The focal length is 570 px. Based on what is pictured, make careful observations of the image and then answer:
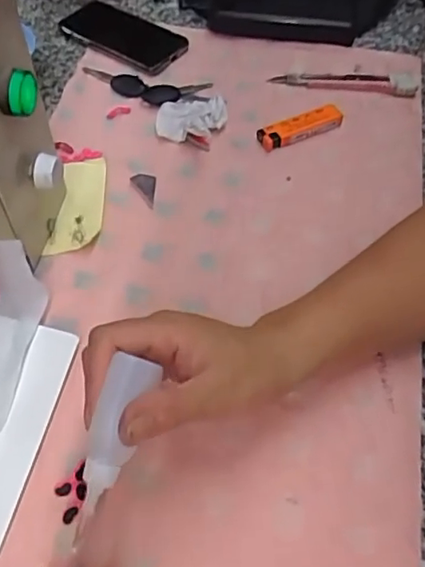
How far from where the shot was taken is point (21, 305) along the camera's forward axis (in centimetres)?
39.8

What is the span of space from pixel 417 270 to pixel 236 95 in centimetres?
27.5

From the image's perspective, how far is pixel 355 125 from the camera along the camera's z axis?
0.537m

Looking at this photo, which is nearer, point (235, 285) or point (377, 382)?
point (377, 382)

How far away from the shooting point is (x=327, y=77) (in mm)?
565

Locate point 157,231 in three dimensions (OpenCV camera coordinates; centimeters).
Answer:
(-4.5, -4.4, 46.0)

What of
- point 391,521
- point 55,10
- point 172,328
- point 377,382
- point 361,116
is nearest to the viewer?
point 172,328

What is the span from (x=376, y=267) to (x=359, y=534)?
164 millimetres

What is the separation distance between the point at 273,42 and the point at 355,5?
4.24 inches

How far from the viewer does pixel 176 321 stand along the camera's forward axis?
0.309 metres

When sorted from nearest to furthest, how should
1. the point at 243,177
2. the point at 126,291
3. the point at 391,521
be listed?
the point at 391,521 → the point at 126,291 → the point at 243,177

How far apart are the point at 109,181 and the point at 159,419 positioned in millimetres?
269

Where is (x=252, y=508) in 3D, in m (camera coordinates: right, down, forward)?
(0.023, 0.132, 0.351)

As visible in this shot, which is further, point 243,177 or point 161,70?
point 161,70

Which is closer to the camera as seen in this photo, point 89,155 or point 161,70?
point 89,155

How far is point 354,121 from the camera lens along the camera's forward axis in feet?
1.763

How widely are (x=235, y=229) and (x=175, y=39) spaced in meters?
0.264

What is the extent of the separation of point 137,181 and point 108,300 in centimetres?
11.4

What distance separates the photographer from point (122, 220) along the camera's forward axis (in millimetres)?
464

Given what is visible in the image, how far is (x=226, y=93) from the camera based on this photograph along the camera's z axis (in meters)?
0.556

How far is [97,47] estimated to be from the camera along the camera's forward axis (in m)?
0.588

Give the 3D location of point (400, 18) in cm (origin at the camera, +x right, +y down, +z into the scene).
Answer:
(21.5, -30.5, 63.8)

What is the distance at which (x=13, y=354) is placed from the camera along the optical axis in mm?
380
